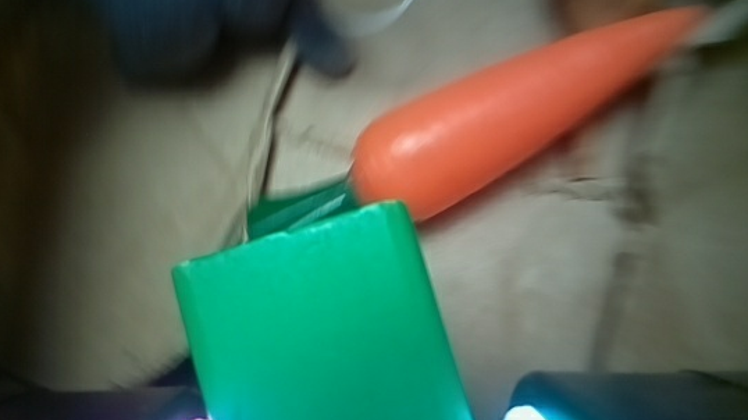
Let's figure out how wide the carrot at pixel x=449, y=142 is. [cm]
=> 2.4 cm
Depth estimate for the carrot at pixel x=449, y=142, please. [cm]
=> 11.3 cm
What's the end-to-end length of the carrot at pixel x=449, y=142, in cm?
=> 10.1 cm
